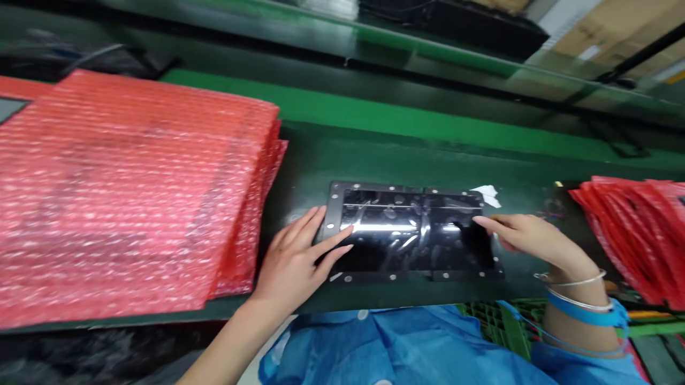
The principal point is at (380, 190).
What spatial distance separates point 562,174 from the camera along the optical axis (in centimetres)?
44.1

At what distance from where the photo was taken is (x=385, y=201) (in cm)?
28.8

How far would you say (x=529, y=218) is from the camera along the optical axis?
24.4cm

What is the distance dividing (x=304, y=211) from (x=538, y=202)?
483mm

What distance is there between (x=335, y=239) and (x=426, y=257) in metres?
0.136

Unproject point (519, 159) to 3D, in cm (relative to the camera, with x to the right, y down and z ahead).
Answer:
(33.1, -9.9, 42.2)

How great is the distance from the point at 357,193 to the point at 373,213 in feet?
0.162

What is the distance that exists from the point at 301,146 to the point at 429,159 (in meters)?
0.247

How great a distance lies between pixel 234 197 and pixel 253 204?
0.035 meters

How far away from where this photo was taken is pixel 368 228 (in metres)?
0.266

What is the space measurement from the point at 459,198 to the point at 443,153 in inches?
5.53

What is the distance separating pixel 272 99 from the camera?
37.3 cm

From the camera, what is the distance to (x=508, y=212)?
35.7cm

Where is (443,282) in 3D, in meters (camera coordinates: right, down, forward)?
(0.094, 0.178, 0.261)

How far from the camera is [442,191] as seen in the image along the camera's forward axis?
336 millimetres

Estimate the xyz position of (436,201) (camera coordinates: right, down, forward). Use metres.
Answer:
(0.097, 0.023, 0.301)

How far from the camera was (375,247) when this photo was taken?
0.253 m

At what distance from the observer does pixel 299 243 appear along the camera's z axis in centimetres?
21.5
